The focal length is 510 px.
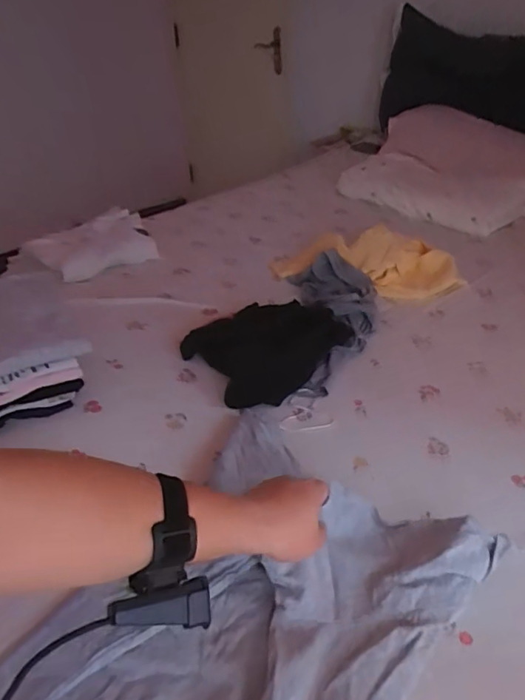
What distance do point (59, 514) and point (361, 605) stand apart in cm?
29.2

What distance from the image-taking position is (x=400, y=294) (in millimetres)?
1013

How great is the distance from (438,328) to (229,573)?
609 mm

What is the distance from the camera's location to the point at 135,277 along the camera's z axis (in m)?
1.055

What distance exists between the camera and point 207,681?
1.416ft

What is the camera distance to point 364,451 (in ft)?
2.219

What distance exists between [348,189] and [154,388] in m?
0.876

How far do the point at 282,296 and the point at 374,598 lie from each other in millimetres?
631

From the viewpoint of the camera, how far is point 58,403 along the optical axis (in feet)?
2.346

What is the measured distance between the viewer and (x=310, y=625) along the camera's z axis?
18.07 inches

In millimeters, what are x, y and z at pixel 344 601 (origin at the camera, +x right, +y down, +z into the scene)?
(77, 234, 477)

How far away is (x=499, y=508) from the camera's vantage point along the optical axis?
584 mm

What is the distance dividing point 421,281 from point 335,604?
0.714 meters

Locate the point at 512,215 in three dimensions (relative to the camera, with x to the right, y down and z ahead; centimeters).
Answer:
(63.8, -34.2, 130.7)

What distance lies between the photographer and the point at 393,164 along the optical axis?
1.407 m

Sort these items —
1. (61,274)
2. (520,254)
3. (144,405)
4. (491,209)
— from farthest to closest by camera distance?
(491,209)
(520,254)
(61,274)
(144,405)

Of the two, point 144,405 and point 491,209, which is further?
point 491,209

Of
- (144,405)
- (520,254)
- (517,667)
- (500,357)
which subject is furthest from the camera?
(520,254)

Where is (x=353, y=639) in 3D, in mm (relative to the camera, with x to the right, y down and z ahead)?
(80, 253, 447)

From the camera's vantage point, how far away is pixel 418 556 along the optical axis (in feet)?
1.634

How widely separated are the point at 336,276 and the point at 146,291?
14.96 inches

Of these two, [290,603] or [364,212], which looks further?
[364,212]
